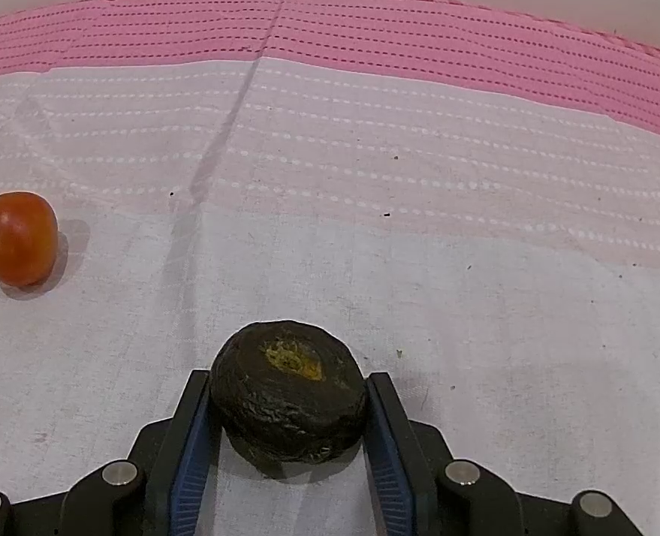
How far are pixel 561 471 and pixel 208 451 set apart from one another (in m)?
0.099

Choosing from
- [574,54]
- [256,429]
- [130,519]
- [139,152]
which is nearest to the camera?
[130,519]

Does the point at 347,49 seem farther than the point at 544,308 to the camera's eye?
Yes

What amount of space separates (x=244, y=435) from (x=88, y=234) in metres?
0.105

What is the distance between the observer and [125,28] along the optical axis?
0.941ft

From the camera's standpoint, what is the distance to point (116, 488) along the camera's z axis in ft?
0.224

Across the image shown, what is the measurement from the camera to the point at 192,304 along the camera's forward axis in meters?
0.142

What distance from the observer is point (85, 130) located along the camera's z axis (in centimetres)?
20.2

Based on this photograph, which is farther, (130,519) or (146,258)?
(146,258)

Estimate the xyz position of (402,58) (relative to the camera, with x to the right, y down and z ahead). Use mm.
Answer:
(47, -131, 268)

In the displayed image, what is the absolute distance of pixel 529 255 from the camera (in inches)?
6.59

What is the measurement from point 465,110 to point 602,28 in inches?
10.58

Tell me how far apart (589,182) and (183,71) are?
0.227 metres

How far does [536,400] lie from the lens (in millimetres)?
130

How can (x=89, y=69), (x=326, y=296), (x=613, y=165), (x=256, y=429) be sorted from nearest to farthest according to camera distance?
(x=256, y=429), (x=326, y=296), (x=613, y=165), (x=89, y=69)

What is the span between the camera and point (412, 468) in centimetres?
8.1

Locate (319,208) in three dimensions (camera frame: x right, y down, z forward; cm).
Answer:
(-0.4, -2.2, 17.3)

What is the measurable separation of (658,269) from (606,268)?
0.033m

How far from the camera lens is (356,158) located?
0.641ft

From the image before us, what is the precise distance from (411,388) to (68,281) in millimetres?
119

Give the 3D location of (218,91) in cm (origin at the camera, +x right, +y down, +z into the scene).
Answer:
(-5.7, -9.3, 22.6)

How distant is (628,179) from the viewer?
21.1 cm

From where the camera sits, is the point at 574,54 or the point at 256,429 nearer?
the point at 256,429
